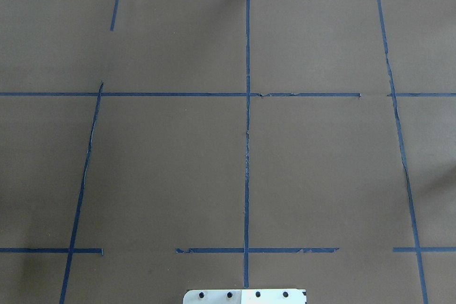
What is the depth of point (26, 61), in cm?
93.0
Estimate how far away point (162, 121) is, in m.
0.867
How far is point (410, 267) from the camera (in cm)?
74.7
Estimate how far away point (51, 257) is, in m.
0.743
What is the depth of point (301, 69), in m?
0.929
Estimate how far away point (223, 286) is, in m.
0.728
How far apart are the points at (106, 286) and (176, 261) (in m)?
0.161
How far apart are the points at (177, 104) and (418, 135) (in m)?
0.646
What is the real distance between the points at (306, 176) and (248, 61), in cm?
36.5
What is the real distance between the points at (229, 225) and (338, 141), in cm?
35.1
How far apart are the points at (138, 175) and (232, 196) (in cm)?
24.2
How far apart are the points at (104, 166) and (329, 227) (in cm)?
57.8
